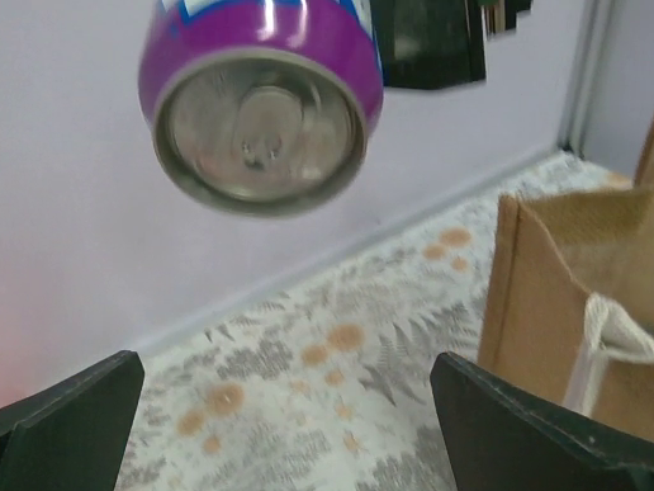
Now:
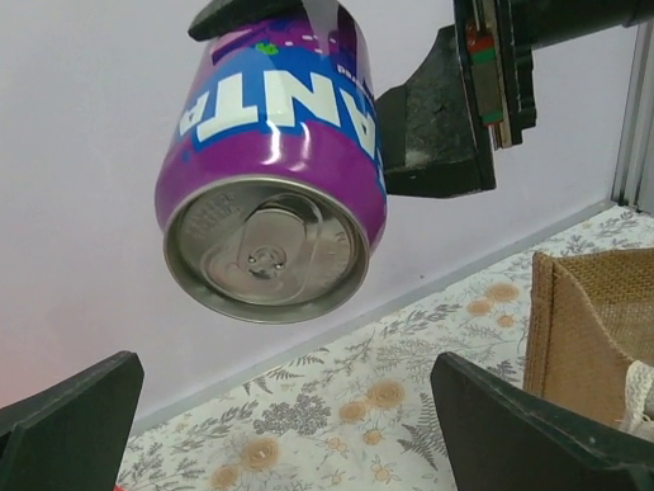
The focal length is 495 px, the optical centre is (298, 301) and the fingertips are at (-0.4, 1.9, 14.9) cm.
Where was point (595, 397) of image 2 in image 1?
[553, 331]
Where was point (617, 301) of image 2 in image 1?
[575, 242]
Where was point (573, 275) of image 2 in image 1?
[537, 217]
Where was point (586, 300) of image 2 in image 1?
[549, 240]
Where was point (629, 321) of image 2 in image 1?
[583, 260]
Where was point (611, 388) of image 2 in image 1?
[569, 322]
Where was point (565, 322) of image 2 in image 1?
[527, 262]
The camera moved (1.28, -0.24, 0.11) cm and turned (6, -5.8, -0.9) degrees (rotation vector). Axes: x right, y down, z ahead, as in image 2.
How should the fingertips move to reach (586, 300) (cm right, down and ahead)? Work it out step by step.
Match in image 1: (549, 240)
Lens distortion: small
With the camera's turn undone = (549, 240) rotated by (-6, 5.8, 0.9) degrees = (614, 295)
Disparity in x = 614 - 586 = 28 px
Pixels from centre = 614 - 298 = 316 px
Depth = (focal length · move right - pixels from centre · move ahead) / disparity = (495 · 1.28 - 316 · 0.11) / 28 = (633.6 - 34.76) / 28 = 598.84 / 28 = 21.4 cm
Right of the camera ≈ 12.6 cm
Down from the camera ≈ -0.1 cm
Offset = (right, down, depth) - fingertips = (12.6, -0.1, 21.4) - (-0.4, 1.9, 14.9) = (13.0, -2.0, 6.5) cm
Is that point where the fingertips would close? no
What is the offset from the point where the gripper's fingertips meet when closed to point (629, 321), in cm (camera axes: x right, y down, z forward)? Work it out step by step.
Match in image 1: (583, 260)
Lens distortion: small
With the camera's turn undone = (583, 260) rotated by (-6, 5.8, 0.9) degrees = (653, 316)
Disparity in x = 653 - 629 = 24 px
Pixels from centre = 653 - 298 = 355 px
Depth = (focal length · move right - pixels from centre · move ahead) / disparity = (495 · 1.28 - 355 · 0.11) / 24 = (633.6 - 39.05) / 24 = 594.55 / 24 = 24.8 cm
Right of the camera ≈ 16.8 cm
Down from the camera ≈ 1.0 cm
Offset = (right, down, depth) - fingertips = (16.8, 1.0, 24.8) - (-0.4, 1.9, 14.9) = (17.2, -0.9, 9.9) cm
Is that point where the fingertips would close? no
